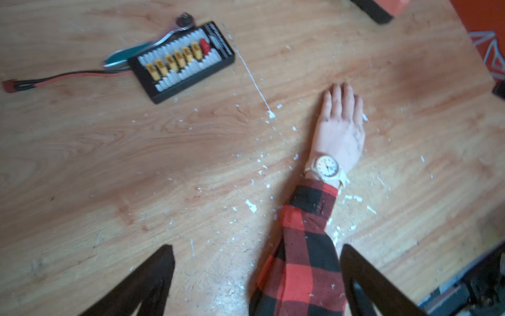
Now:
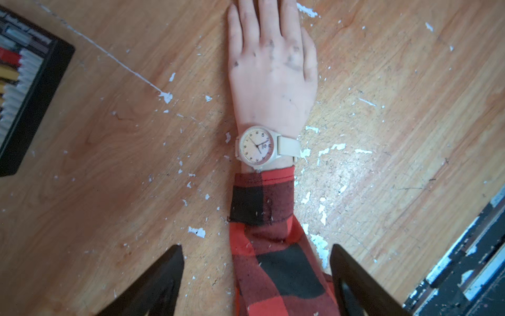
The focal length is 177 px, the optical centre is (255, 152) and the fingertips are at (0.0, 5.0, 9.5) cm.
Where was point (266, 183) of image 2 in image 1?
[324, 190]
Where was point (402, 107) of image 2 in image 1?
[400, 195]
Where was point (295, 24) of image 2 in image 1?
[360, 119]
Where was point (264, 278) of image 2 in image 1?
[303, 250]
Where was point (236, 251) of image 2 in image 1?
[289, 224]
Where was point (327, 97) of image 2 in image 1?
[360, 165]
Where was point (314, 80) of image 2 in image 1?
[360, 151]
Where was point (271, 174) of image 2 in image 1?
[329, 187]
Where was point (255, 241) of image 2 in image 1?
[307, 221]
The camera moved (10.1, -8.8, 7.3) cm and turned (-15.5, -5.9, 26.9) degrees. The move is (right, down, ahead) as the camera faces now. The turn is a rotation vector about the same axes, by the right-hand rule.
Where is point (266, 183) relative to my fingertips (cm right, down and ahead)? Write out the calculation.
Same point in image 1: (324, 190)
Lens distortion: small
Corrected for the turn = (324, 190) rotated by (15.5, 5.9, -26.9) degrees = (345, 102)
Disparity in y = 102 − 183 = -81 px
Pixels from centre = 102 − 152 = -50 px
Depth = (focal length × move down − pixels from centre × move ahead) / disparity = (177 × (-8.8) − (-50) × 7.3) / (-81) = (-1557.6 − (-365)) / (-81) = -1192.6 / (-81) = 14.7 cm
Right of the camera ≈ 0.9 cm
Down from the camera ≈ 2.4 cm
From the fingertips = (right, down, depth) − fingertips = (0.9, 2.4, 14.7) − (0.0, 5.0, 9.5) = (0.9, -2.6, 5.2) cm
Between the fingers? no
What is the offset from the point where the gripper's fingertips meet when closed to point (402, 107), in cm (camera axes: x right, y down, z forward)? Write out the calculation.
Same point in image 1: (400, 195)
Lens distortion: small, but non-square pixels can throw off triangulation
Depth by eye ≈ 19.7 cm
Right of the camera ≈ 16.4 cm
Down from the camera ≈ -4.7 cm
From the fingertips = (right, down, depth) − fingertips = (16.4, -4.7, 19.7) − (0.0, 5.0, 9.5) = (16.4, -9.7, 10.2) cm
Between the fingers? no
